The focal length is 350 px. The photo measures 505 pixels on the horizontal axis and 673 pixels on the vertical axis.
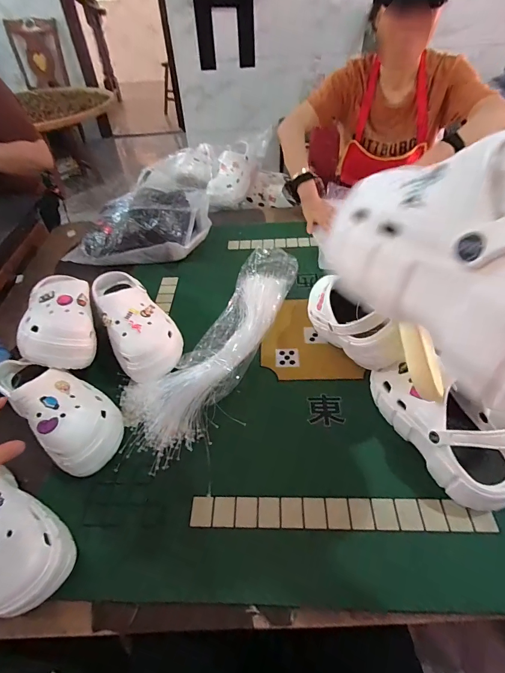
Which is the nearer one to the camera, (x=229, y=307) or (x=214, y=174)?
(x=229, y=307)

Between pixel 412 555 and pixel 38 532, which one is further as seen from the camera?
pixel 412 555

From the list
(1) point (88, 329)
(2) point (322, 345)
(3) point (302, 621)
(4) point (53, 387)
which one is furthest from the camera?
(2) point (322, 345)

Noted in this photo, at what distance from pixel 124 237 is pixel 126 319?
34.2 cm

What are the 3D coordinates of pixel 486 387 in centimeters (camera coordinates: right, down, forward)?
(12.8, 2.8, 19.5)

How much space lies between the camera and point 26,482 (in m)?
0.533

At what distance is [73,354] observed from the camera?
58.8 cm

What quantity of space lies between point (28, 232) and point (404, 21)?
3.451 feet

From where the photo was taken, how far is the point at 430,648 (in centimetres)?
97.9

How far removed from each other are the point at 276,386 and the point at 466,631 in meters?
0.931

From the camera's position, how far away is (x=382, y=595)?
2.129ft

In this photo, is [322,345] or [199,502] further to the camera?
[322,345]

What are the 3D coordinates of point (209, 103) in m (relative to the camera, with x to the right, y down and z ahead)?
(-0.283, -1.540, 2.341)

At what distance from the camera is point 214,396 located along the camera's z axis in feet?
1.928

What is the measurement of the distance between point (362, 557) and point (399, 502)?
0.281 m

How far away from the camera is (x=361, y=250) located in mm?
281

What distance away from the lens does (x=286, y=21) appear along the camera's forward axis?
2.091 m

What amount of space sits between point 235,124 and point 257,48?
44.1 cm

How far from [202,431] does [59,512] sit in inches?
8.78

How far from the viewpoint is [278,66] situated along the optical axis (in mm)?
2251

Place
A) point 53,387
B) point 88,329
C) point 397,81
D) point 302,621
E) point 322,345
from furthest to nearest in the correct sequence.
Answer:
point 397,81, point 322,345, point 88,329, point 53,387, point 302,621

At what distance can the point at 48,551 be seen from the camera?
1.355 ft

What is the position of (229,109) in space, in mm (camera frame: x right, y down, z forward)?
(-156, -1534, 2393)
